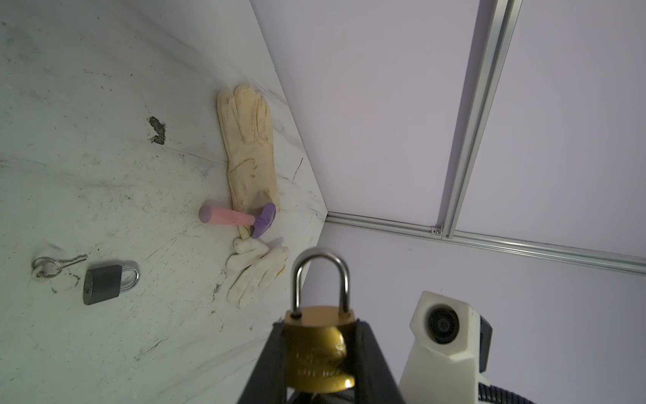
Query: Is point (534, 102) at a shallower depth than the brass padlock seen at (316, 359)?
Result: No.
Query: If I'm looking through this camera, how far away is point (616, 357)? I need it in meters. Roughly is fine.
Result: 0.59 meters.
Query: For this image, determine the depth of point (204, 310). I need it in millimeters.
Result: 419 millimeters.
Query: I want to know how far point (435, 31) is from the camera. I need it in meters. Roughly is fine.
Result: 0.40 meters.
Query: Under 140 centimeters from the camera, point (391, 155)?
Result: Yes.
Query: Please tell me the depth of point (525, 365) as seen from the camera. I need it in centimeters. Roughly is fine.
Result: 62 centimeters.
